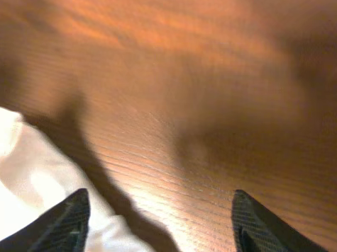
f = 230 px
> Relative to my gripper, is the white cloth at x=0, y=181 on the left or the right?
left
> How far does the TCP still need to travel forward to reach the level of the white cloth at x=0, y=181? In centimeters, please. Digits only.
5.7
